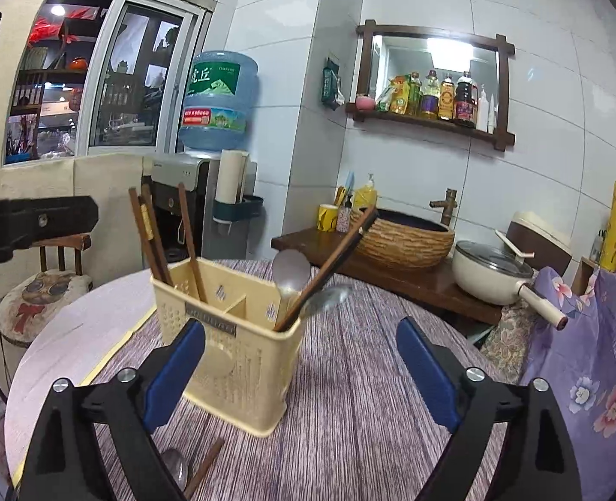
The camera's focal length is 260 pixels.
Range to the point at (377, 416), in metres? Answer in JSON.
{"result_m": 0.275}

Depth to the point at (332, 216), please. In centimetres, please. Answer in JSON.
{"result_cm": 112.7}

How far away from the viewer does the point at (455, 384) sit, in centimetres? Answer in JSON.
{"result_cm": 7.0}

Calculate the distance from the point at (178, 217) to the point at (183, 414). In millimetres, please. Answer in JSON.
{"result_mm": 795}

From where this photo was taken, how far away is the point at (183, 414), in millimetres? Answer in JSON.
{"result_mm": 231}

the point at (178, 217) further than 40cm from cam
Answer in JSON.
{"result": true}

